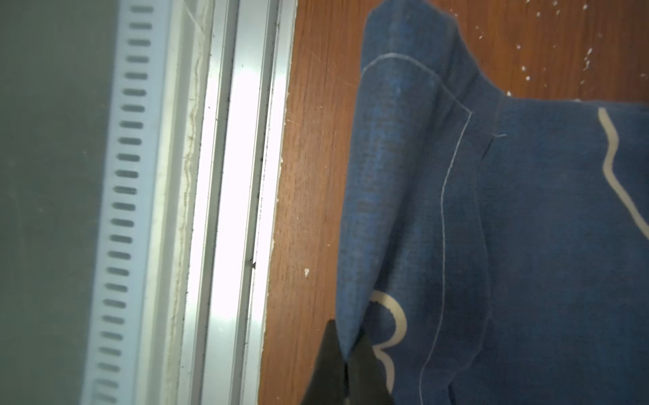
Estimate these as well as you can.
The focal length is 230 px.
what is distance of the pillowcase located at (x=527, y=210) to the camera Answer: roughly 13.5 centimetres
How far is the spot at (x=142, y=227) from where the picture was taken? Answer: roughly 16.5 centimetres
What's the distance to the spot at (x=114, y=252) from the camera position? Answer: roughly 16.5 centimetres
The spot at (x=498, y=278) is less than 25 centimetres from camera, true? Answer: yes
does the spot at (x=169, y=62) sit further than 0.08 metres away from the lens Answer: yes
